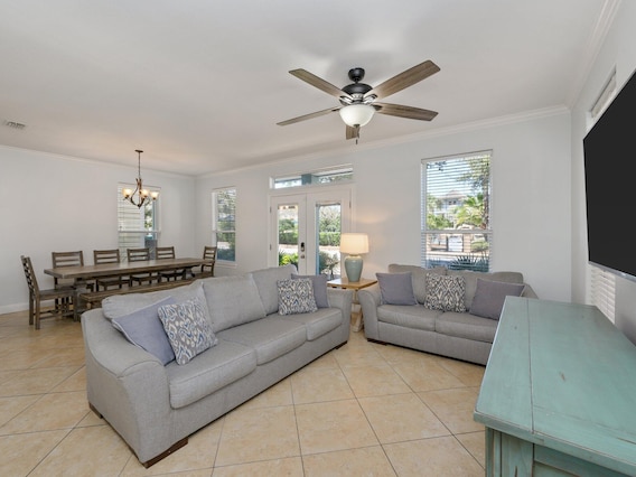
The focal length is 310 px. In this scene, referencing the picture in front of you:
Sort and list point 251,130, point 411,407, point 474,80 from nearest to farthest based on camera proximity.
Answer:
point 411,407 → point 474,80 → point 251,130

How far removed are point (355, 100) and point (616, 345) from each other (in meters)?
2.17

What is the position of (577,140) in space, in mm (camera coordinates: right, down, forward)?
(2616, -991, 3180)

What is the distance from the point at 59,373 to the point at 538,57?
16.2ft

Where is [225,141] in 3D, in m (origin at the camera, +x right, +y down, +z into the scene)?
(-1.37, -1.44, 4.59)

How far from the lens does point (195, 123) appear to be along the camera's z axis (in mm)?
3831

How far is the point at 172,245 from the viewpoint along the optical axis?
23.0 feet

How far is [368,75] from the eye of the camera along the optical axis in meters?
2.69

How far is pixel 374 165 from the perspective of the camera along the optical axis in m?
4.74

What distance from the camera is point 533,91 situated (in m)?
3.07

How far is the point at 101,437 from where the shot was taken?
6.55 ft

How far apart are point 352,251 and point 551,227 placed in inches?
91.3

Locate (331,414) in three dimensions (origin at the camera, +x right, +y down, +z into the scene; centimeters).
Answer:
(10, 128, 227)

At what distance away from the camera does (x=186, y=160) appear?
5.75 metres

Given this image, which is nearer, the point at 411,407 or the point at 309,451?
the point at 309,451

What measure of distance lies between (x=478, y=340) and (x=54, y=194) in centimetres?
669

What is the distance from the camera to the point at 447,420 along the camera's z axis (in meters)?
2.19

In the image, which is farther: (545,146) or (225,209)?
(225,209)

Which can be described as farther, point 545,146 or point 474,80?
point 545,146

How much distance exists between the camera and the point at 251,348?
236cm

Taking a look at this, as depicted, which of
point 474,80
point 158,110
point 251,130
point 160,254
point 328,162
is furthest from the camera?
point 160,254

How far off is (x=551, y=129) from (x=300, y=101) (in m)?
2.83

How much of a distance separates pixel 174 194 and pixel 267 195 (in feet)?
8.16
